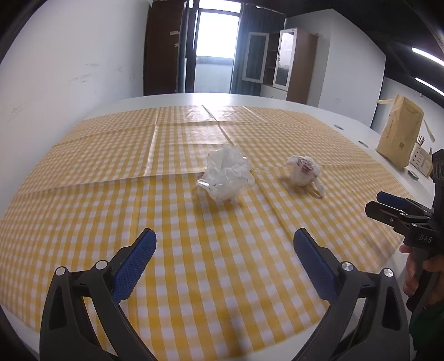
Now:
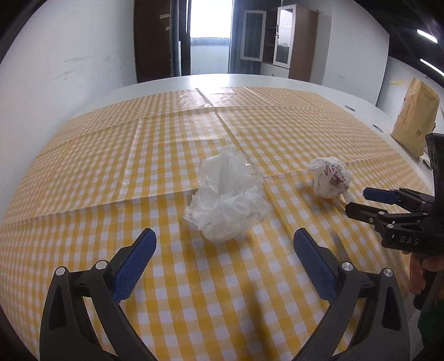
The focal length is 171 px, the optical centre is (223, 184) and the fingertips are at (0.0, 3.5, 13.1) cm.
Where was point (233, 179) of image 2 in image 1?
[231, 162]
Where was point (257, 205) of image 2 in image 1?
[246, 174]
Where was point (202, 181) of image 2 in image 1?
[210, 164]
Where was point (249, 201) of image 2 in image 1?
[241, 169]
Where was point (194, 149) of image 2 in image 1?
[201, 149]
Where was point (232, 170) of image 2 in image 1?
[230, 158]
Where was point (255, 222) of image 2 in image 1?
[245, 193]
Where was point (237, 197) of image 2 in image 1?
[234, 166]
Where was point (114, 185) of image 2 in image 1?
[138, 168]
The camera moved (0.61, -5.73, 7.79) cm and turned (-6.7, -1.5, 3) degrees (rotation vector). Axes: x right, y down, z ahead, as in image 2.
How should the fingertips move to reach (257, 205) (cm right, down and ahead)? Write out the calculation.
In image 1: (246, 174)
Lens distortion: small
Without the rotation = (246, 174) rotated by (6.7, 1.5, -3) degrees = (250, 152)
Disparity in y = 152 − 205 = -53 px
Pixels from centre = 152 − 184 = -32 px
Depth = (focal length × move down − pixels from centre × move ahead) / disparity = (171 × (-5.73) − (-32) × 7.79) / (-53) = (-979.83 − (-249.28)) / (-53) = -730.55 / (-53) = 13.8 cm
Right of the camera = (x − centre x) × depth / focal length = (257 − 223) × 13.8 / 171 = 2.7 cm
Down from the camera = (y − centre y) × depth / focal length = (205 − 184) × 13.8 / 171 = 1.7 cm
Offset = (right, down, depth) − fingertips = (2.7, 1.7, 13.8) − (0.0, 3.5, 13.1) = (2.7, -1.8, 0.7) cm
Between the fingers? maybe
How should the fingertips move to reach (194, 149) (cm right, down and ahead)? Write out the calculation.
In image 1: (201, 149)
Lens distortion: small
Without the rotation = (201, 149) rotated by (6.7, 1.5, -3) degrees = (203, 129)
Disparity in y = 129 − 149 = -20 px
Pixels from centre = 129 − 184 = -55 px
Depth = (focal length × move down − pixels from centre × move ahead) / disparity = (171 × (-5.73) − (-55) × 7.79) / (-20) = (-979.83 − (-428.45)) / (-20) = -551.38 / (-20) = 27.6 cm
Right of the camera ≈ -4.9 cm
Down from the camera ≈ -5.8 cm
Offset = (right, down, depth) − fingertips = (-4.9, -5.8, 27.6) − (0.0, 3.5, 13.1) = (-4.9, -9.3, 14.5) cm
Between the fingers? no
